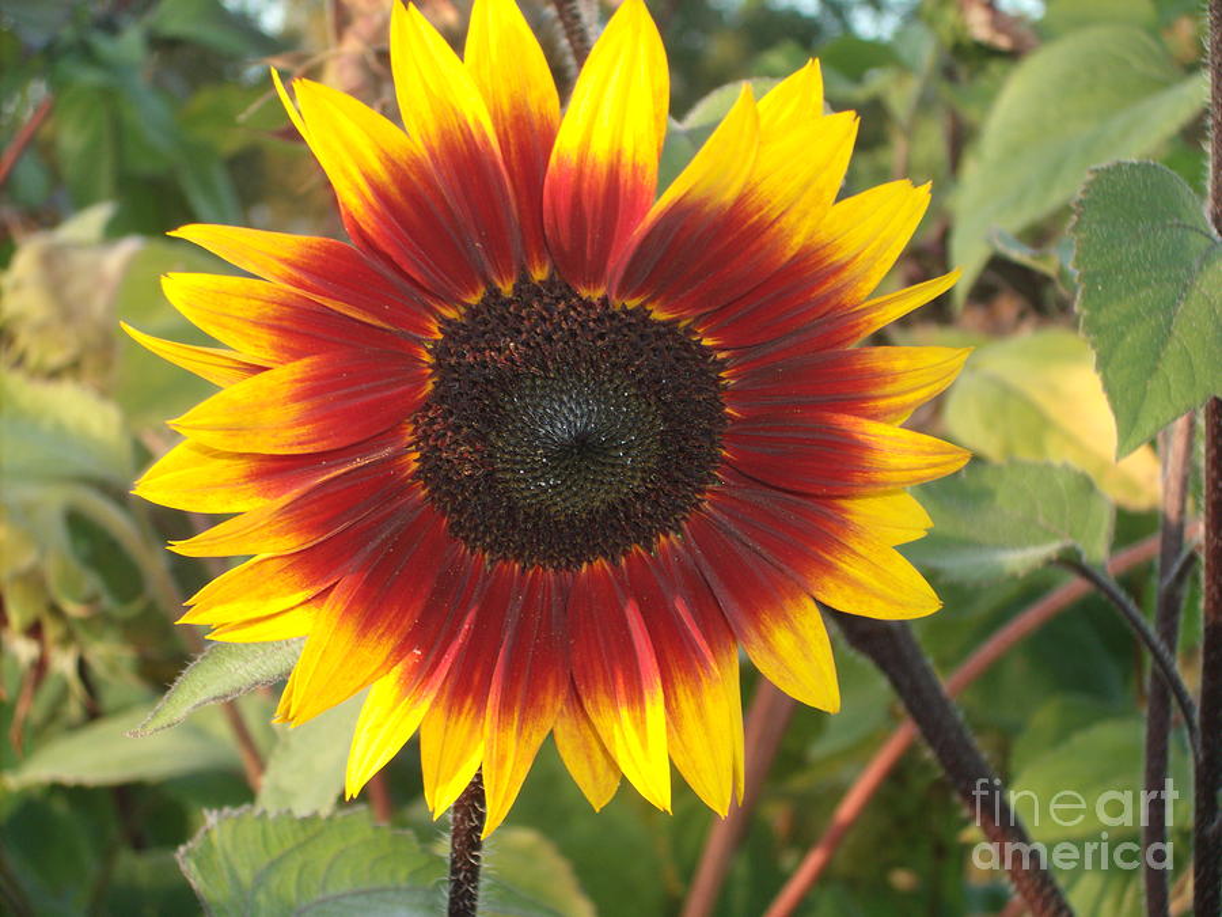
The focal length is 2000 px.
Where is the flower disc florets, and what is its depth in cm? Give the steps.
Pixel: (566, 427)
Edge pixels: (417, 429), (724, 421)
Apparent span = sqrt((724 - 417)^2 + (429 - 421)^2) = 307 px
Real span: about 5.3 cm
Distance from the camera = focal length * real span / apparent span = 2000 * 5.3 / 307 = 34.5 cm
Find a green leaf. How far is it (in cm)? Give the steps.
Pixel: (1065, 129)
Edge pixels: (951, 235), (1160, 45)
Apparent span = sqrt((1160 - 951)^2 + (235 - 45)^2) = 282 px
Real span: about 7.0 cm
Distance from the camera = focal length * real span / apparent span = 2000 * 7.0 / 282 = 49.6 cm
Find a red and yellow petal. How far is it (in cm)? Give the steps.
Pixel: (249, 474)
Edge pixels: (132, 491), (406, 447)
Apparent span = sqrt((406 - 132)^2 + (491 - 447)^2) = 278 px
Real span: about 4.4 cm
Distance from the camera = focal length * real span / apparent span = 2000 * 4.4 / 278 = 31.7 cm
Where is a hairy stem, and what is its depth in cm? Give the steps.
Pixel: (1145, 637)
Edge pixels: (1074, 560), (1199, 745)
Apparent span = sqrt((1199 - 1074)^2 + (745 - 560)^2) = 223 px
Real span: about 4.0 cm
Distance from the camera = focal length * real span / apparent span = 2000 * 4.0 / 223 = 35.9 cm
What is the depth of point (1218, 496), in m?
0.337
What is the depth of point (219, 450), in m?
0.314
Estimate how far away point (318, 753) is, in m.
0.378
